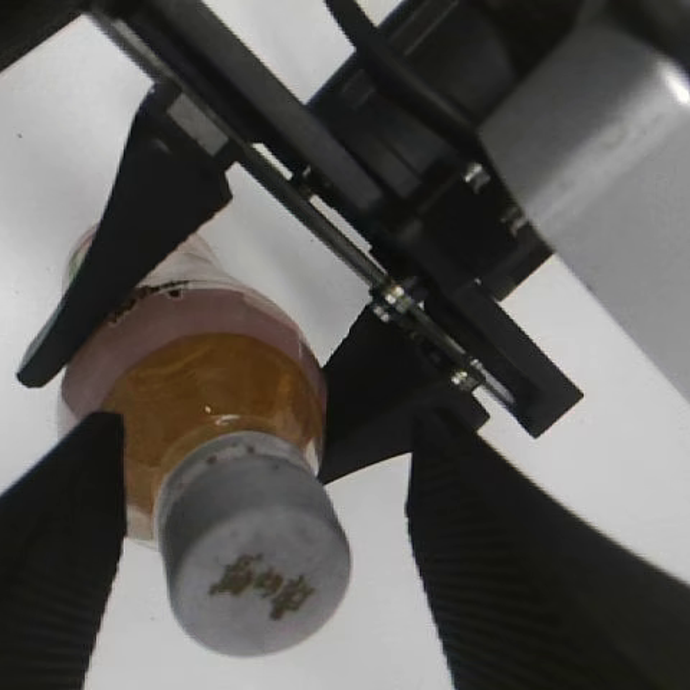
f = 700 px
### Panning which way, left or right, would bring the bottle at [210, 374] through the centre of the view before it exits?
left

### In image coordinates where y increases downward, which object has the smaller y value: the bottle at [210, 374] or the cap at [255, 549]?
the bottle

